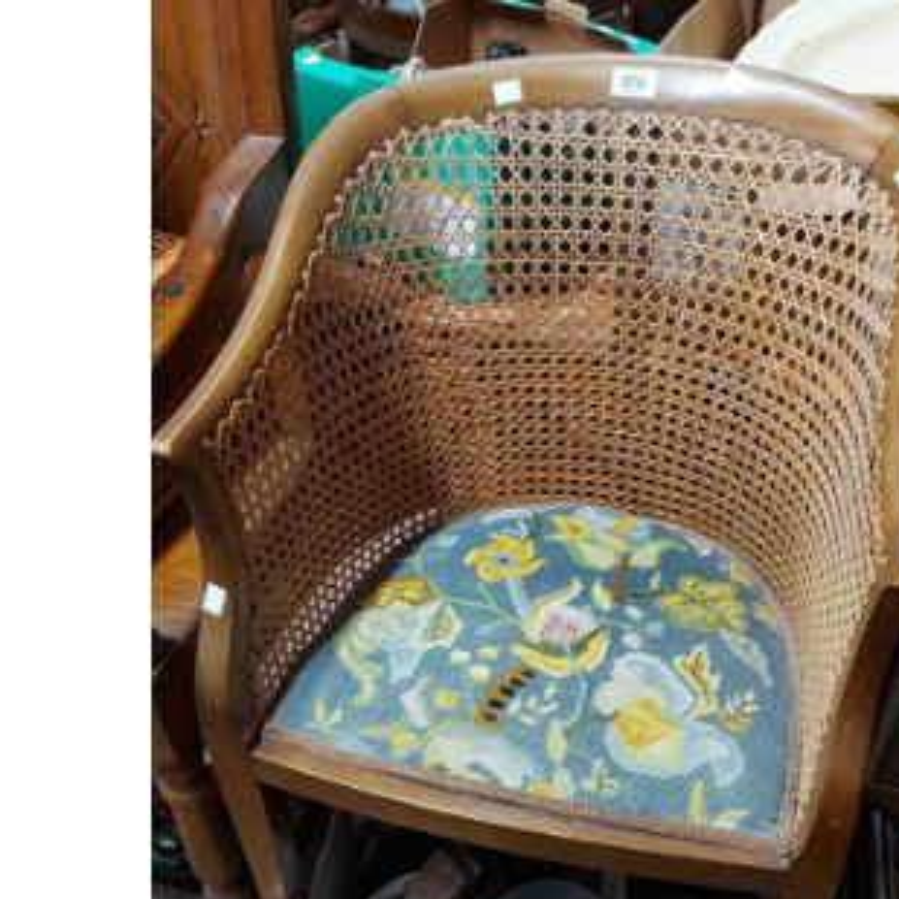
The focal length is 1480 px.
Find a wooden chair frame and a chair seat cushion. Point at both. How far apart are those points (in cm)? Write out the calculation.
Wooden chair frame: pixel (522, 824), depth ≈ 117.3 cm
Chair seat cushion: pixel (562, 673), depth ≈ 124.5 cm
Difference across the image ≈ 11.9 cm
Depth difference = 124.5 - 117.3 = 7.2 cm
Total distance = sqrt(difference across the image^2 + depth difference^2) = sqrt(11.9^2 + 7.2^2) = 13.9 cm
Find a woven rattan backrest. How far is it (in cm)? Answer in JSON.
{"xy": [580, 362], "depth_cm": 136.1}
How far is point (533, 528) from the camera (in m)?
1.395
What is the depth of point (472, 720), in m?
1.214
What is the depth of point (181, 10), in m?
1.408
